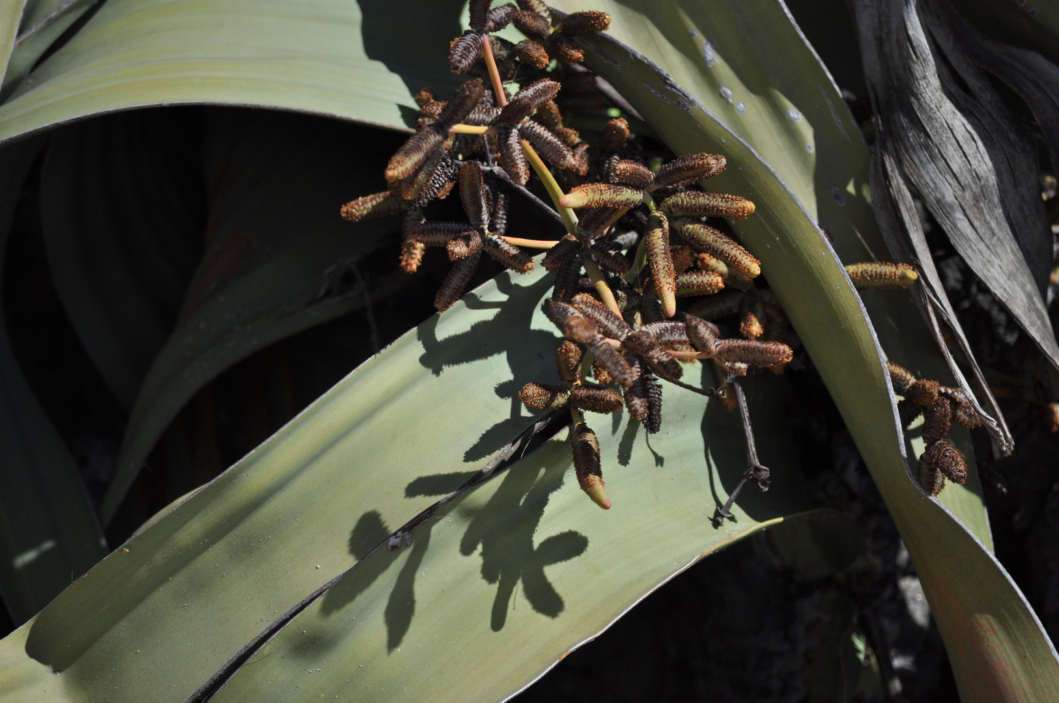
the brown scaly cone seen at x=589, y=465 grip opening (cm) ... 0.7
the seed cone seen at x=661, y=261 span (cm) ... 2.8
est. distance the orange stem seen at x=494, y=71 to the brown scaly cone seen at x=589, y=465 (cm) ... 11.3
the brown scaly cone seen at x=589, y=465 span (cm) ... 2.4
